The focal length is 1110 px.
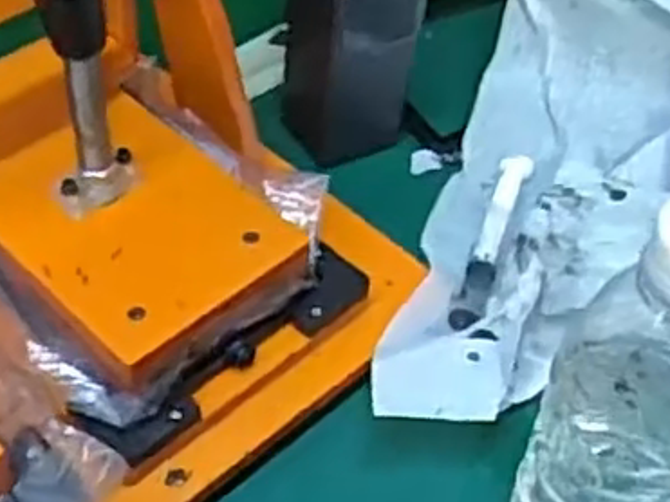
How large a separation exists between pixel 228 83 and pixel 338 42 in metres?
0.058

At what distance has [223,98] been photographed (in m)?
0.546

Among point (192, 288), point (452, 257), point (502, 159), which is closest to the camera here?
point (192, 288)

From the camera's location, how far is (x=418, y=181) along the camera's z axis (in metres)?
0.610

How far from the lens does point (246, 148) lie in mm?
556

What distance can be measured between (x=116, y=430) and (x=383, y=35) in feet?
0.785

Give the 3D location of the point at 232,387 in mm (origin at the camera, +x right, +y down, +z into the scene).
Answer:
(-44, 59, 475)

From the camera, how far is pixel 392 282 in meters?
0.534

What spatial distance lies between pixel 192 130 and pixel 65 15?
122mm

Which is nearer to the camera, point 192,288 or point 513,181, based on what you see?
point 192,288

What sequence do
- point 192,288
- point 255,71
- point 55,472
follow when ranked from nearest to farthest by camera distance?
1. point 55,472
2. point 192,288
3. point 255,71

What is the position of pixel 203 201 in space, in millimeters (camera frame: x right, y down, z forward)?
(-60, -22, 500)

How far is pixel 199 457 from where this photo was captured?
46.2cm

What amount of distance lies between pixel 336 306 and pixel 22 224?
144 mm

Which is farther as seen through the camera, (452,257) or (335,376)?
(452,257)

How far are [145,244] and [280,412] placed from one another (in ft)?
0.309

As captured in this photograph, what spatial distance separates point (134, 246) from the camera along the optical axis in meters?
0.483

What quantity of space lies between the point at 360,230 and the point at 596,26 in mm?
185

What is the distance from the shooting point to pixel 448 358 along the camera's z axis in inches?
18.76

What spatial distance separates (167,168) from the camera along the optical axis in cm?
51.1

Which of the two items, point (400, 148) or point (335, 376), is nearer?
point (335, 376)

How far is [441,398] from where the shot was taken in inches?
18.51

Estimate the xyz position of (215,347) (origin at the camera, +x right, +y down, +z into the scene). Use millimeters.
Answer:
(-51, 41, 473)
